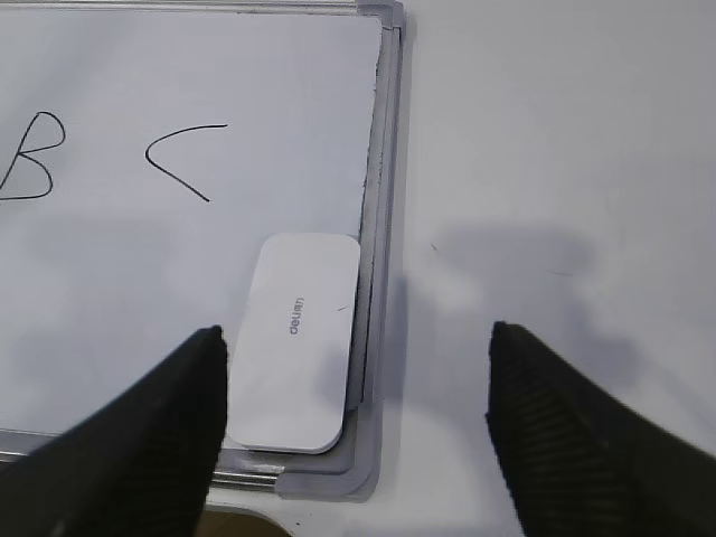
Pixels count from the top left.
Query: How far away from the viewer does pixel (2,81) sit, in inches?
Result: About 19.2 in
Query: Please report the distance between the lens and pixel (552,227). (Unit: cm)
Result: About 39.5 cm
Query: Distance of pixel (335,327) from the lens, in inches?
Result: About 11.8 in
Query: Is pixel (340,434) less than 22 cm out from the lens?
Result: No
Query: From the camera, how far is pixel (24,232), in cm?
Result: About 39.2 cm
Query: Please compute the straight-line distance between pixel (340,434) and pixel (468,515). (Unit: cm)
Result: About 7.9 cm
